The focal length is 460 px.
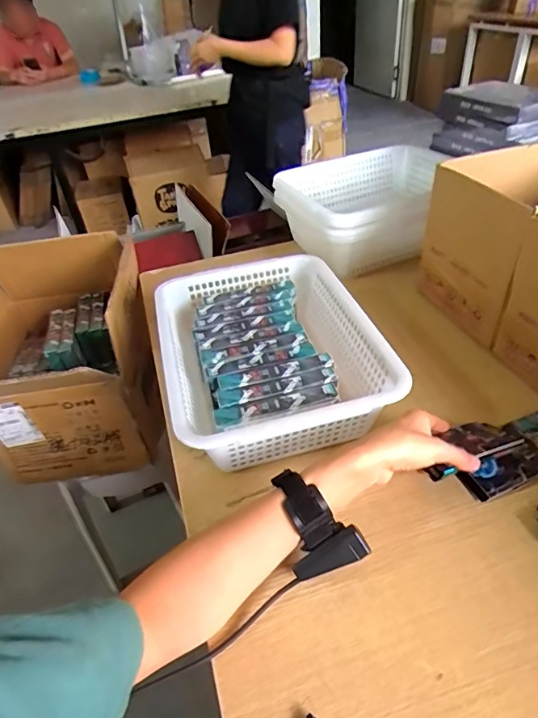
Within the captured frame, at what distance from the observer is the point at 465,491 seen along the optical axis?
0.51 meters

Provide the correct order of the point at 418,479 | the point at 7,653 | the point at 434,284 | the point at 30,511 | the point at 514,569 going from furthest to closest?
1. the point at 30,511
2. the point at 434,284
3. the point at 418,479
4. the point at 514,569
5. the point at 7,653

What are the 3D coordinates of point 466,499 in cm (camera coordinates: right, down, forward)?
(21.6, 15.3, 50.3)

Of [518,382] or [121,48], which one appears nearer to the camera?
[518,382]

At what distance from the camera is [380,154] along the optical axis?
991mm

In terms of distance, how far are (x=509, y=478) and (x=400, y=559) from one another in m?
0.16

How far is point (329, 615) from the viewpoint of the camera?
0.43 metres

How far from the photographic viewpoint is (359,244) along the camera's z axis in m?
0.81

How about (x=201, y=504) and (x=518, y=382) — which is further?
(x=518, y=382)

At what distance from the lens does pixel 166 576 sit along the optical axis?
397 mm

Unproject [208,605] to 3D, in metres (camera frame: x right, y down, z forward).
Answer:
(-0.054, 0.217, 0.406)

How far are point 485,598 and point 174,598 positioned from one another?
28.5cm

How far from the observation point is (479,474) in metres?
0.52

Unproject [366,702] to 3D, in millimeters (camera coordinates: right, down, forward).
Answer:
(79, 279, 374)

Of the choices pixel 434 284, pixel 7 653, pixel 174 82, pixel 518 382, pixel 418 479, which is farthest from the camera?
pixel 174 82

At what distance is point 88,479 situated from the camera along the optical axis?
0.95 meters

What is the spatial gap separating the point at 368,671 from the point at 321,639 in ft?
0.15

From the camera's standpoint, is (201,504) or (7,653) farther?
(201,504)

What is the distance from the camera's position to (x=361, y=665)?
394 mm

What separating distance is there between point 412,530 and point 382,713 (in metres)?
0.17

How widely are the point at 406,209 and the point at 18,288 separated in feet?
2.78

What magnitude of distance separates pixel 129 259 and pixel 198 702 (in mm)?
993

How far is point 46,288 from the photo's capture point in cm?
105.5
